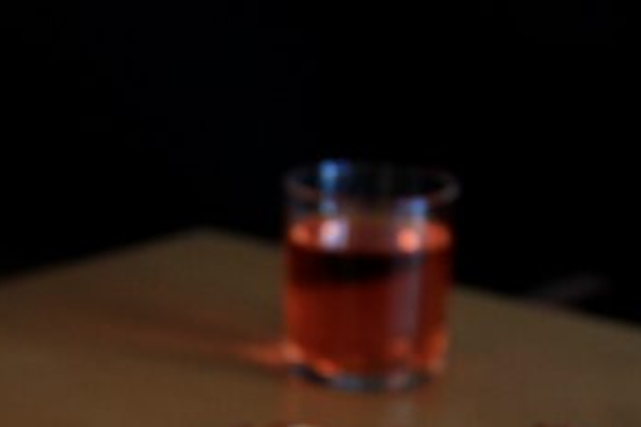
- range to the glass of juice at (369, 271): 1045 mm
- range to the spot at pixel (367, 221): 1060 mm
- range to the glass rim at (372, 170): 1087 mm
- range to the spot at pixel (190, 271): 1216 mm
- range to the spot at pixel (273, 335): 1123 mm
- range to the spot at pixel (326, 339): 1065 mm
